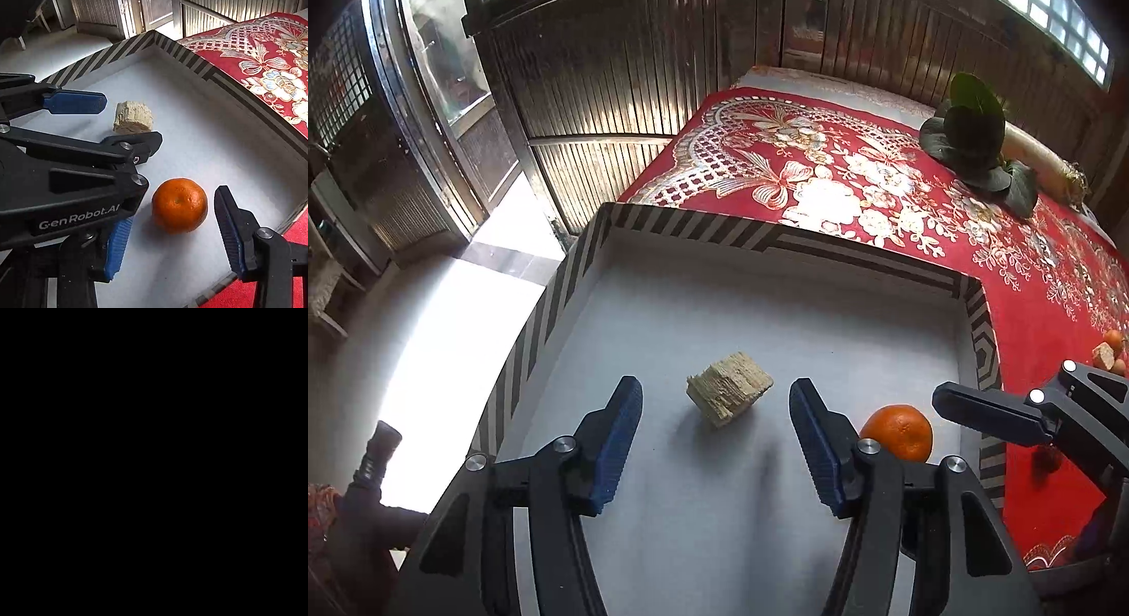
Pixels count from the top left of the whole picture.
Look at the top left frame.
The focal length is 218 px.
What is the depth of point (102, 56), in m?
0.214
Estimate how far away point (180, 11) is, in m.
1.007
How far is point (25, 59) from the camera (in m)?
1.881
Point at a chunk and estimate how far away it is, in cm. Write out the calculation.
Position in the image: (133, 117)
Endpoints: (115, 117), (152, 117)
Size in the image = 152 - 115 = 37 px
Real size ≈ 2.9 cm
Distance from the camera = focal length · real size / size in the image = 218 · 2.9 / 37 = 17.1 cm
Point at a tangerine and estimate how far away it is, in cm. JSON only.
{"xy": [179, 205], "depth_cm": 11.6}
